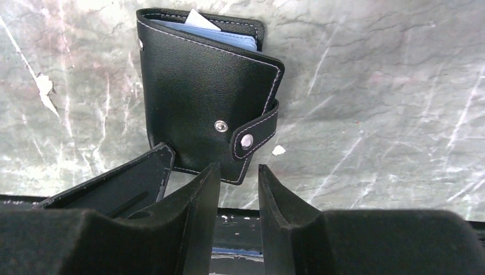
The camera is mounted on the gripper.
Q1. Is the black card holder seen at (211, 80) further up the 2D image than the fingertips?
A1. yes

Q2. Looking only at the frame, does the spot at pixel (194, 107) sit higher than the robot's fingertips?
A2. yes

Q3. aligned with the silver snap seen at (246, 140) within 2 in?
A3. yes

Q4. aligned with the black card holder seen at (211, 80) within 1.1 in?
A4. no

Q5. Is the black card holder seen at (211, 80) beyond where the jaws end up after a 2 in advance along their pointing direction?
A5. no

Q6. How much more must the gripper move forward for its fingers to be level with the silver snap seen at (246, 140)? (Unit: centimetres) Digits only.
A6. 0.5

